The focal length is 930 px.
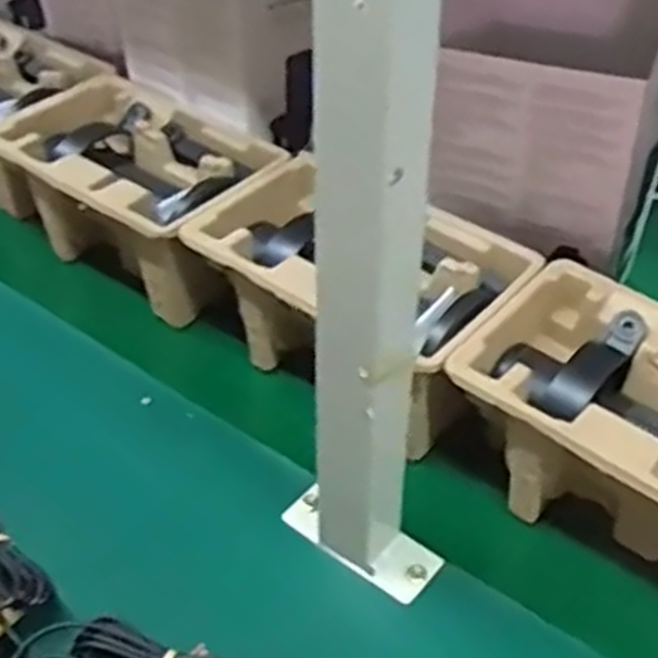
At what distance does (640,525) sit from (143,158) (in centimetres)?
49.5

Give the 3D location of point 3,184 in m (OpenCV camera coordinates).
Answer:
(-0.292, -0.130, 0.835)

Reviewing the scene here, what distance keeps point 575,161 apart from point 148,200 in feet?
1.04

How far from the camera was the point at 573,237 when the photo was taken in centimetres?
67.6

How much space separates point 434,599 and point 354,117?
31.0 centimetres

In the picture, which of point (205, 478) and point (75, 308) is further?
point (75, 308)

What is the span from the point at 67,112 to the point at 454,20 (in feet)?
1.15

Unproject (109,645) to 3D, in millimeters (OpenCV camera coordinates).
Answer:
(-119, 172, 521)

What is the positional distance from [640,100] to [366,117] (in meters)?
0.29

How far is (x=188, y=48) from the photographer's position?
0.76 metres

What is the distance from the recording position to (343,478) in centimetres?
53.0

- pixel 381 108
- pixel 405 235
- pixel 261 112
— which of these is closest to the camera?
pixel 381 108

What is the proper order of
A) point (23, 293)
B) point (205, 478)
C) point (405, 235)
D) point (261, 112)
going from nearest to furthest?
point (405, 235), point (205, 478), point (261, 112), point (23, 293)

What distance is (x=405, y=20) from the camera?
0.35m

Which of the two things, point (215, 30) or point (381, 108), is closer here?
point (381, 108)

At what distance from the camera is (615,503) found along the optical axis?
1.880 feet

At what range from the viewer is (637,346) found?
58.1cm

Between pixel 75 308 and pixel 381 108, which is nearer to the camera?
pixel 381 108

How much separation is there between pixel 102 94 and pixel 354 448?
1.594 ft

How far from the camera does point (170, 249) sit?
689mm

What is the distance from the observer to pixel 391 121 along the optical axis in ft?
1.23

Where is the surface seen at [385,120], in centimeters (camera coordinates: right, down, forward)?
(2.3, -8.6, 37.4)

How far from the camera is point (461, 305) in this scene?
0.60 m
